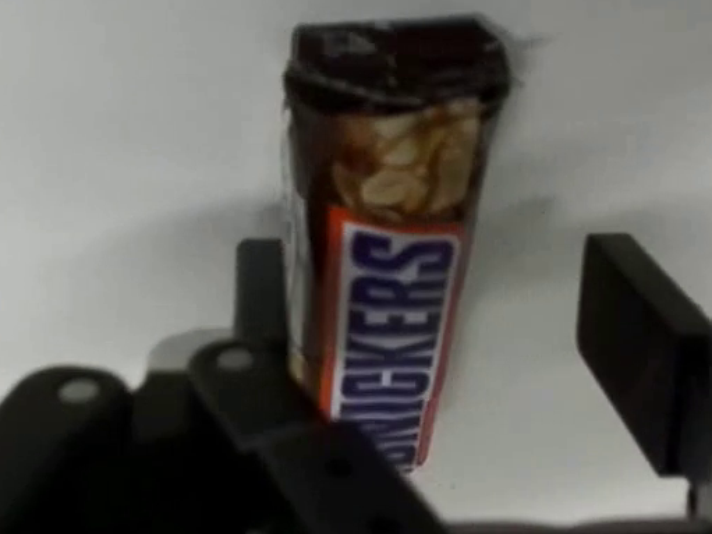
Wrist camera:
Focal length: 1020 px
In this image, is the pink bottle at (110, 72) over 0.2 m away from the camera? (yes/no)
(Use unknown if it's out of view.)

unknown

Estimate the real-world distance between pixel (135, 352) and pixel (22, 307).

~0.025 m

